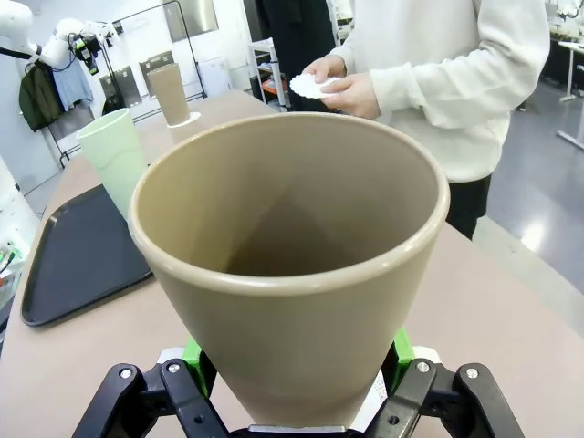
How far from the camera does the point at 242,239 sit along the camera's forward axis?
13.2 cm

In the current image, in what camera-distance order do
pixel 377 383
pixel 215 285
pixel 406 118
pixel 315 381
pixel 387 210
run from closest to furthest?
pixel 215 285 < pixel 315 381 < pixel 387 210 < pixel 377 383 < pixel 406 118

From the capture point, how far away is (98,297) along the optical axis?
0.335m

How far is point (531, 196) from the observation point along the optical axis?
5.386ft

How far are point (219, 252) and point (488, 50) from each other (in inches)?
19.18

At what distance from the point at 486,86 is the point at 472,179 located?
185 millimetres

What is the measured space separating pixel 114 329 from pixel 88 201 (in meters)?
0.367

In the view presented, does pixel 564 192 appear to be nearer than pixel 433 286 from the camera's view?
No

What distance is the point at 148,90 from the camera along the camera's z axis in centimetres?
344.4

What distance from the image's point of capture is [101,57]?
2974 mm

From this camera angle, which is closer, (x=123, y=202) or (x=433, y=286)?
(x=433, y=286)

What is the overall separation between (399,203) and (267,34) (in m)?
4.282

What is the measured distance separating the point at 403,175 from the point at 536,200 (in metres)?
2.079

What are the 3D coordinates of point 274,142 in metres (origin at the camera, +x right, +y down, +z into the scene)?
(-0.007, -0.030, 0.117)

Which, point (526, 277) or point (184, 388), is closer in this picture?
point (184, 388)

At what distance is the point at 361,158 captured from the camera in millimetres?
109

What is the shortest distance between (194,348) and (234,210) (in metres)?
0.053

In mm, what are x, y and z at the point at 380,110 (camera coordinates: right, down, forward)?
(133, -180, 482)

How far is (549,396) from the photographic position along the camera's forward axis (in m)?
0.175

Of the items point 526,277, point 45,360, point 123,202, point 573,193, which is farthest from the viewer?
point 573,193

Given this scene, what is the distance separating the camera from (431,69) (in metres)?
0.423

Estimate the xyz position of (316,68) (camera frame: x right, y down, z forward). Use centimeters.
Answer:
(3.8, -28.0, 54.0)

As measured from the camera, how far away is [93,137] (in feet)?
1.189
